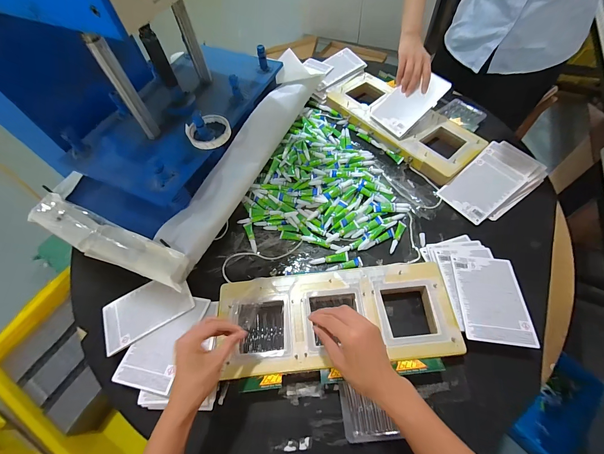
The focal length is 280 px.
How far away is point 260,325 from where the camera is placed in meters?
0.514

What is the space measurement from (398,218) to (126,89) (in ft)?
2.002

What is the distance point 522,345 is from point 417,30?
2.366ft

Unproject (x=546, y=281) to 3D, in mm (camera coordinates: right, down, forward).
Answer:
(493, 109, 561)

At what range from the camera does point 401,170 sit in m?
0.710

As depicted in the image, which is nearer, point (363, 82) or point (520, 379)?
point (520, 379)

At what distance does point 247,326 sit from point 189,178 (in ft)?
1.044

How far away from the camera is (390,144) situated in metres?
0.732

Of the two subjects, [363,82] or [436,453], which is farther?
[363,82]

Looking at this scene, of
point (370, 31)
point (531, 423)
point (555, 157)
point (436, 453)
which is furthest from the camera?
point (370, 31)

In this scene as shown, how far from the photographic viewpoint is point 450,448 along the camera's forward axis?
0.300m

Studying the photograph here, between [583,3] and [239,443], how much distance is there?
1156 mm

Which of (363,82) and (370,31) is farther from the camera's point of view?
(370,31)

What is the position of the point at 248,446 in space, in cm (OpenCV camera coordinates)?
(-8.7, 35.4, 45.0)

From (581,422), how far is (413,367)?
1.122 m

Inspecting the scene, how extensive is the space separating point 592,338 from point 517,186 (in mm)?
905

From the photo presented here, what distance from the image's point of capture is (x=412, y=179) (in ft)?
2.290

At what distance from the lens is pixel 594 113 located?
1200 millimetres

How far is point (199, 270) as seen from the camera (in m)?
0.594

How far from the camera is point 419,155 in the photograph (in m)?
0.690

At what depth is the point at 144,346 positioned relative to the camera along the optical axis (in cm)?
50.6

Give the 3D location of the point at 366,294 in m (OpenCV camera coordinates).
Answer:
(0.122, 0.128, 0.525)

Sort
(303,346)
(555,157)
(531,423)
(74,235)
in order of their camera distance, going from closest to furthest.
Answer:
(303,346) → (74,235) → (531,423) → (555,157)
